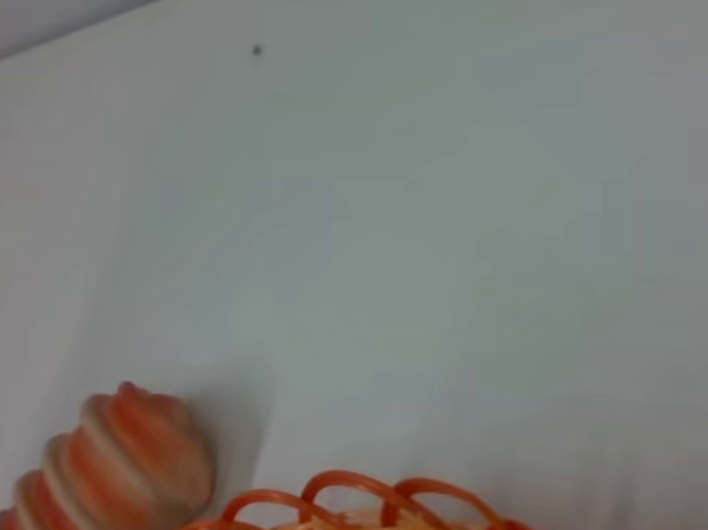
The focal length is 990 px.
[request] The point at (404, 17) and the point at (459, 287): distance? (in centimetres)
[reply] ~13.4 cm
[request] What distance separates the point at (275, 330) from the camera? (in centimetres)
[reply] ~35.8 cm
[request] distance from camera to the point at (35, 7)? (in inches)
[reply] ~23.3 in
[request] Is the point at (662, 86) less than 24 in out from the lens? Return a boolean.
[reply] True
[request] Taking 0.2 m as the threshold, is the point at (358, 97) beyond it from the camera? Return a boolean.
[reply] True
